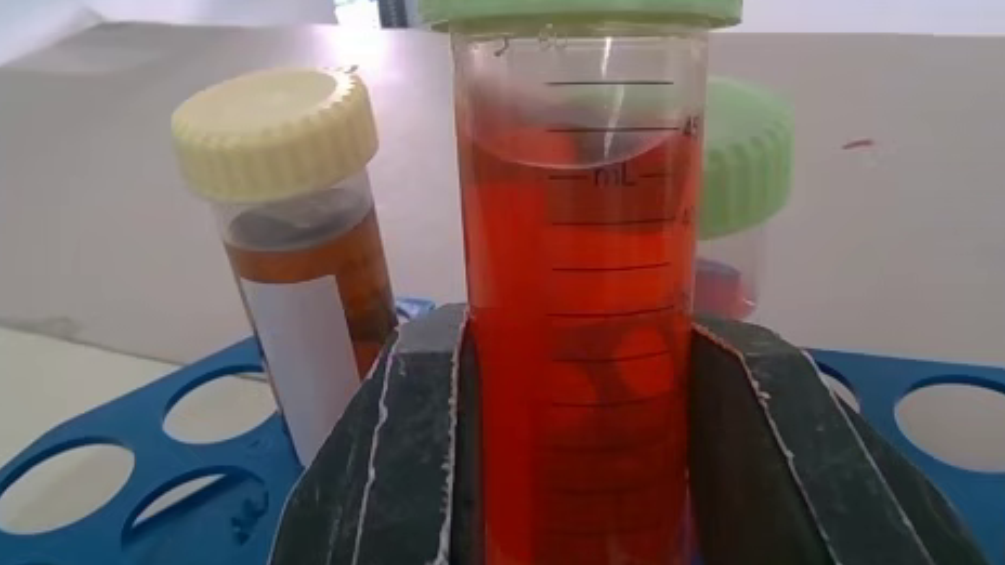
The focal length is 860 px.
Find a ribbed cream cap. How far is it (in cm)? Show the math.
Position in the image: (265, 137)
Edges: (178, 158), (371, 110)
Size in the image = sqrt((371 - 178)^2 + (158 - 110)^2) = 199 px
True size ≈ 3.2 cm
Depth = focal length * true size / size in the image = 860 * 3.2 / 199 = 13.8 cm
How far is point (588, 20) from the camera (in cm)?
7.6
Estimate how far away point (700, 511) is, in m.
0.092
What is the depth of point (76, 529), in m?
0.148
